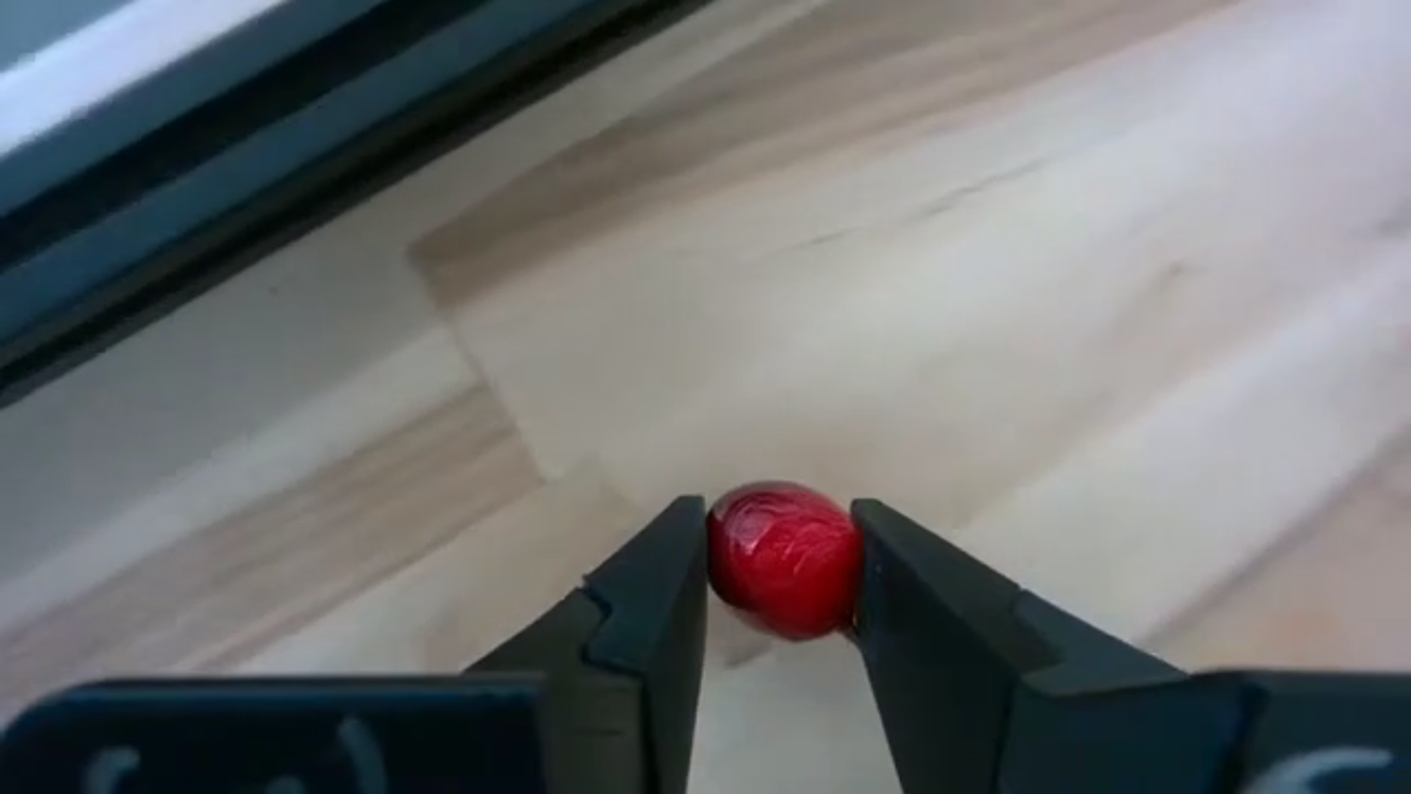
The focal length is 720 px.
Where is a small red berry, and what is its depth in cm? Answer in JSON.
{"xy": [783, 561], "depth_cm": 9.4}
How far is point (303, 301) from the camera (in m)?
0.113
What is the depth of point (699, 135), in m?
0.117
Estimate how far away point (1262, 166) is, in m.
0.126
